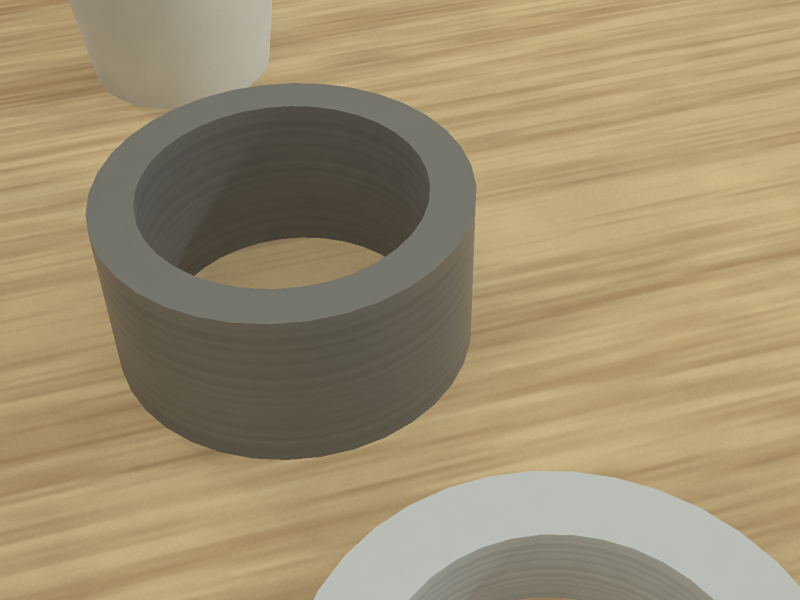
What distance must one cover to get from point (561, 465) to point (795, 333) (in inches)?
3.30

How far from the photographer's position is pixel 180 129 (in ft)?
1.07

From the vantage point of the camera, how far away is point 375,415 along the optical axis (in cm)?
29.9

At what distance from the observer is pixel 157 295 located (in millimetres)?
276

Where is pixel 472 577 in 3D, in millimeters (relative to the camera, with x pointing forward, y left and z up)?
(258, -16, -60)

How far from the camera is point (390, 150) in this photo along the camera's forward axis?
0.33 m

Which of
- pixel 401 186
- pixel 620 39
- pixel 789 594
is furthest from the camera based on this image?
pixel 620 39

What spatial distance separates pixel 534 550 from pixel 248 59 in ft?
0.75

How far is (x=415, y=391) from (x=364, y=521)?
0.04 meters

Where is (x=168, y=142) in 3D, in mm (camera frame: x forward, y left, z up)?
(321, 63, 43)

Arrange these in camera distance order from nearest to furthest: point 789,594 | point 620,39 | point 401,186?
point 789,594, point 401,186, point 620,39

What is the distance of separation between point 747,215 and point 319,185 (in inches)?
5.27

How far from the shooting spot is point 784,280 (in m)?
0.35

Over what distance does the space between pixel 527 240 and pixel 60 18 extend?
0.22 meters

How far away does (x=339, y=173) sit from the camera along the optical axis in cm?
34.6

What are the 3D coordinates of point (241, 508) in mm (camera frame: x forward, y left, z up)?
(291, 39, -51)

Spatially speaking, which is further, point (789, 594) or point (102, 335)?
point (102, 335)

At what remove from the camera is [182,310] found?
27.2 centimetres

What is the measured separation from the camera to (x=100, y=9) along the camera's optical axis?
0.39 metres

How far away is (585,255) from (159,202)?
0.416 feet

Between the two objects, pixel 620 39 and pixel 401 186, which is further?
pixel 620 39

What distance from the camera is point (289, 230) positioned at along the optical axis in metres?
0.36

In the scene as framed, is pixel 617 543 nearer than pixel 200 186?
Yes
